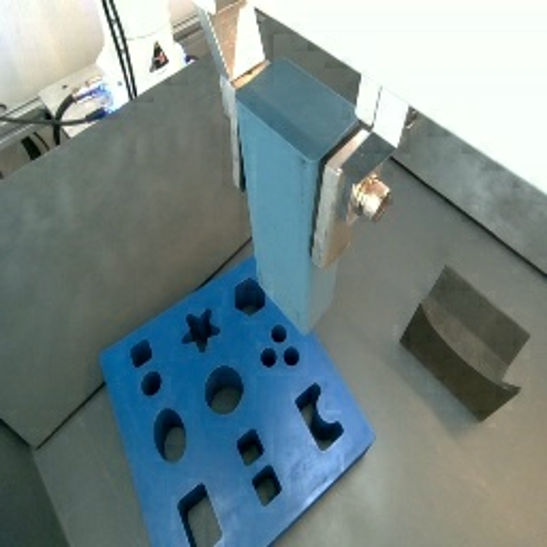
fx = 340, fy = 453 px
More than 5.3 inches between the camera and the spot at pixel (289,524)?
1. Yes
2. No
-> 1
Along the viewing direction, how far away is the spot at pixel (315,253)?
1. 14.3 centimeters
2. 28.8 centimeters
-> 1
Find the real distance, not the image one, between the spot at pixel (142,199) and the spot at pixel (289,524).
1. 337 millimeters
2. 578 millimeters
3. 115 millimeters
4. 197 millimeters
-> 1
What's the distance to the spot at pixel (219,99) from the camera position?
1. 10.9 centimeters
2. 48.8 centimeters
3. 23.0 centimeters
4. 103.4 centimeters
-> 2
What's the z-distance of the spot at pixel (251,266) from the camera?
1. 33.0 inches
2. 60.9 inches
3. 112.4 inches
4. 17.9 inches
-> 4
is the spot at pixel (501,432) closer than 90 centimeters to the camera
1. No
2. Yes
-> 2
